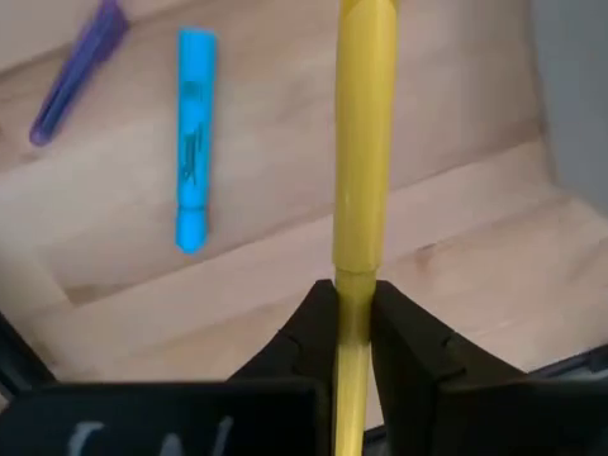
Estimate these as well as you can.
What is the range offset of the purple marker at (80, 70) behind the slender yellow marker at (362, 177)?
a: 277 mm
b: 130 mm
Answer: b: 130 mm
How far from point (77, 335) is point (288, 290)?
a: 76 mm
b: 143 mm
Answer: b: 143 mm
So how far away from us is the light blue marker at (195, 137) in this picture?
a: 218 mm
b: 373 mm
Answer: a: 218 mm
